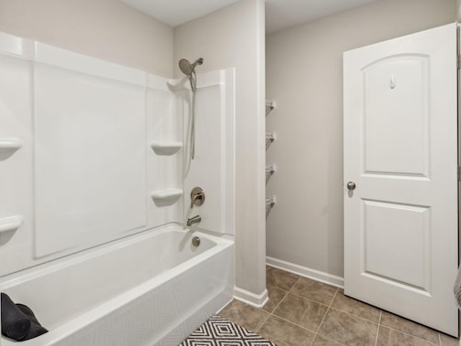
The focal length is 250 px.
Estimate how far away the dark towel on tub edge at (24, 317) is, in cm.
102.8
